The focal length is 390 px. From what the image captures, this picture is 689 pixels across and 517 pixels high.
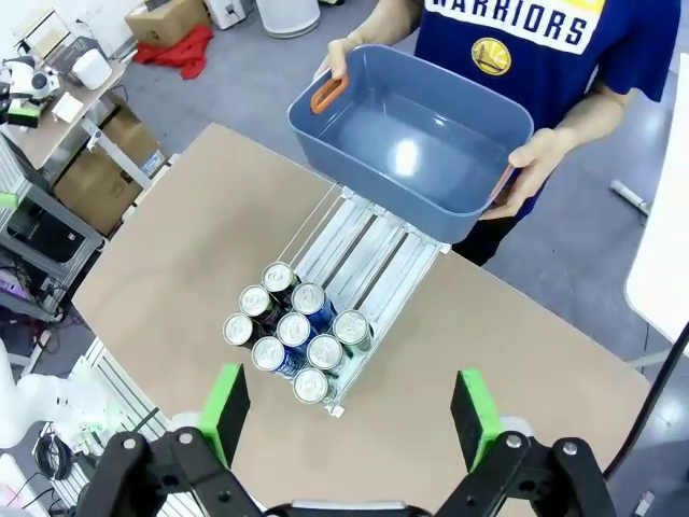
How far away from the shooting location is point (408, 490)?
59.0cm

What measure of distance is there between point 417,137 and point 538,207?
4.648 ft

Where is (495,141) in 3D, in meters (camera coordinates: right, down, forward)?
(0.214, -0.178, 0.497)

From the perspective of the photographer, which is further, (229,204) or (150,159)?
(150,159)

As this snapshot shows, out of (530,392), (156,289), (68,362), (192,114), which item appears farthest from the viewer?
(192,114)

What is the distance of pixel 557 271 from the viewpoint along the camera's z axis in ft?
5.189

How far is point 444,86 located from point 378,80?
11.4 cm

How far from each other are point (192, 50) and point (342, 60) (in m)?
2.422

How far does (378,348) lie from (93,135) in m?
1.614

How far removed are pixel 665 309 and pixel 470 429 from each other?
2.702ft

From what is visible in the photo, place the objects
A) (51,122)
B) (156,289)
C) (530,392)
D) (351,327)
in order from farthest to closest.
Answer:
(51,122), (156,289), (530,392), (351,327)

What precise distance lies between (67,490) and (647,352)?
2.309 meters

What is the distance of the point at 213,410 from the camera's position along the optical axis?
0.362ft

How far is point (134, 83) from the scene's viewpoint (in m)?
2.376

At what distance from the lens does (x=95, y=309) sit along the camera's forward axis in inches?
31.21

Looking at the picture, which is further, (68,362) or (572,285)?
(68,362)

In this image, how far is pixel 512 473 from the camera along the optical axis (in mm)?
82

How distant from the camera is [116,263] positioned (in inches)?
32.53

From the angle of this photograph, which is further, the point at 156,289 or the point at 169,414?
the point at 156,289

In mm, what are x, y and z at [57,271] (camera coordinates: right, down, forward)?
(-1459, 19, 1600)

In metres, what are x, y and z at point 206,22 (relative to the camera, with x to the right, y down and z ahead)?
(-1.048, -1.878, 2.411)

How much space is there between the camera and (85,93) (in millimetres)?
1330

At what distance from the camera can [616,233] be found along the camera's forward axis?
158.2cm
